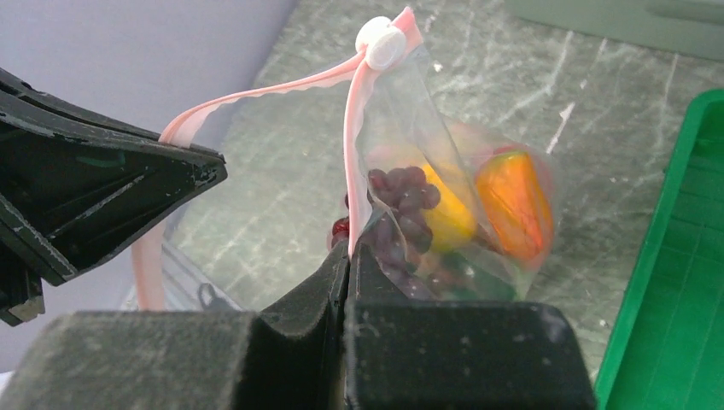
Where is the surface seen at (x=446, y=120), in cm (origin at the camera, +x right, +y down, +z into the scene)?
(10.1, -10.8, 48.1)

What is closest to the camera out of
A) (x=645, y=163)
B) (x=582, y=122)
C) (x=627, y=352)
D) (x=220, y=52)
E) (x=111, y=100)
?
(x=627, y=352)

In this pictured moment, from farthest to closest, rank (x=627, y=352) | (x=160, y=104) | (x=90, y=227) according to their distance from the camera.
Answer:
(x=160, y=104) → (x=627, y=352) → (x=90, y=227)

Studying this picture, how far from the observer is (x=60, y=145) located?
140mm

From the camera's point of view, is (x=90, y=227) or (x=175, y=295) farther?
(x=175, y=295)

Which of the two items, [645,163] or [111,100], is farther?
[111,100]

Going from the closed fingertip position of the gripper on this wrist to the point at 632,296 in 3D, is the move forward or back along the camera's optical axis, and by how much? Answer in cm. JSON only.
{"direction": "forward", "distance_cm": 15.1}

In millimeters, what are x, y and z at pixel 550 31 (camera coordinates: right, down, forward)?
(223, -212, 452)

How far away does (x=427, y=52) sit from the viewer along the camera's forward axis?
519 mm

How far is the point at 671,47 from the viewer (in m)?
0.377

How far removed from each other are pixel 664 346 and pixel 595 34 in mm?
333

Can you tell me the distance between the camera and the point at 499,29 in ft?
1.582

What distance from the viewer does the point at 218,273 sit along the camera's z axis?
0.588 m

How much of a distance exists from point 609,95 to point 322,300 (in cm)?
44.5

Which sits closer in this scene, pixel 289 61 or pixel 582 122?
pixel 582 122

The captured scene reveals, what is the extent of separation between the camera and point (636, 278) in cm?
30.2

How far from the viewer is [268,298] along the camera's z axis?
0.534 m

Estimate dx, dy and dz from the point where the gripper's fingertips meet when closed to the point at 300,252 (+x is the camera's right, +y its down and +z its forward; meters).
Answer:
(-0.091, 0.051, 0.380)

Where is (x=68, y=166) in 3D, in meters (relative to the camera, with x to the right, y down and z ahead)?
(-0.119, -0.015, 0.146)

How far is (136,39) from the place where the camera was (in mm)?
519

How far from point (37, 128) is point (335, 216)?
0.403 meters

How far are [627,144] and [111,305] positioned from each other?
2.695 feet

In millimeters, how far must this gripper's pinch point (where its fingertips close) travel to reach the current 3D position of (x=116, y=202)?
110

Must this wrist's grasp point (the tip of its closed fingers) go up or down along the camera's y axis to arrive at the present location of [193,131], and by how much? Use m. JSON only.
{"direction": "up", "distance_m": 0.054}

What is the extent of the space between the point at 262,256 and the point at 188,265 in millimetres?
160

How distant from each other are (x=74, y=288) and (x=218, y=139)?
0.338 meters

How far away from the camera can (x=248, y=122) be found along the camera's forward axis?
0.646 meters
